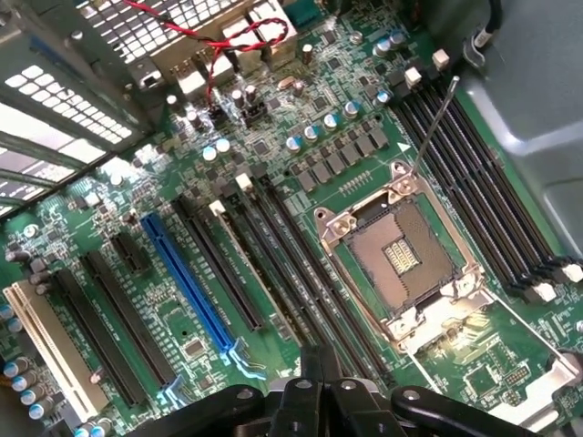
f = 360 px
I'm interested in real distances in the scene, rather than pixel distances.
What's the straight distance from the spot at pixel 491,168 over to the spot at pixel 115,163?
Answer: 9.0 in
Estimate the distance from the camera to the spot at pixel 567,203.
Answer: 8.0 in
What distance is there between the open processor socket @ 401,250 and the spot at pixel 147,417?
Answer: 7.2 in
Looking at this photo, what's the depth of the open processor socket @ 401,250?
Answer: 8.7 in
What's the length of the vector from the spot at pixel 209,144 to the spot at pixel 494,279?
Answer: 7.7 in
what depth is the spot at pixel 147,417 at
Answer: 8.3 in
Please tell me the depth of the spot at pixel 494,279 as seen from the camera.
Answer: 8.7 in
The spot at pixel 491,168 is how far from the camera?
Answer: 8.6 in
